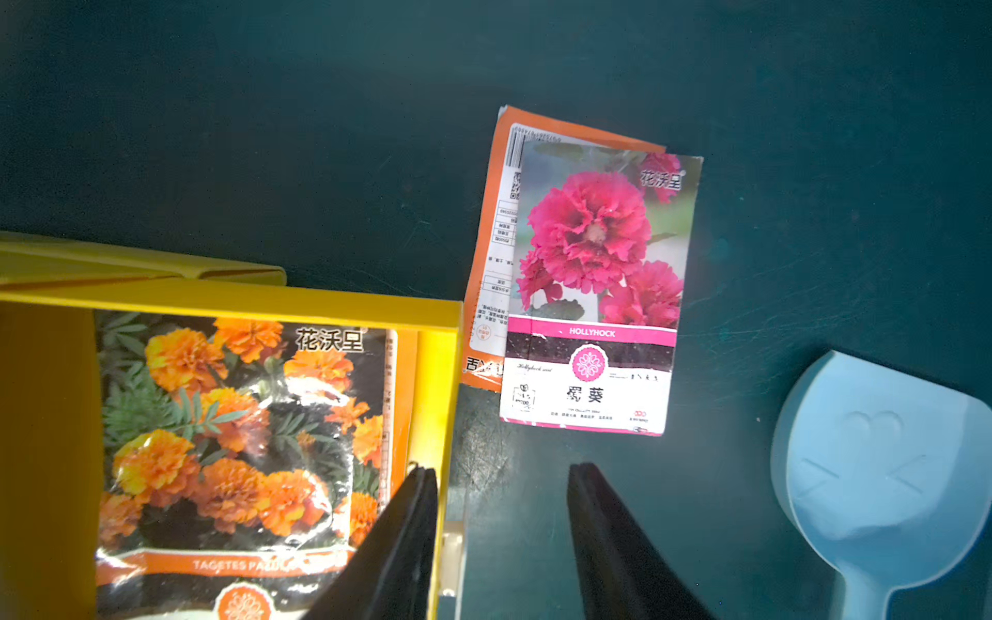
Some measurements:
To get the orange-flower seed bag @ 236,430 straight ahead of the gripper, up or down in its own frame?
down
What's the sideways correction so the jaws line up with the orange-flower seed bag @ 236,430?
11.3 centimeters left
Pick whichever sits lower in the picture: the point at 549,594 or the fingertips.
the point at 549,594
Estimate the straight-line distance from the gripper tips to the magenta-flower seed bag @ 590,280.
16.1 centimeters
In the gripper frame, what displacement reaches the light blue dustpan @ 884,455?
27.6 centimeters right, 12.1 centimeters down, 11.7 centimeters forward
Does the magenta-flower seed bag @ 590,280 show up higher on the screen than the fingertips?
yes
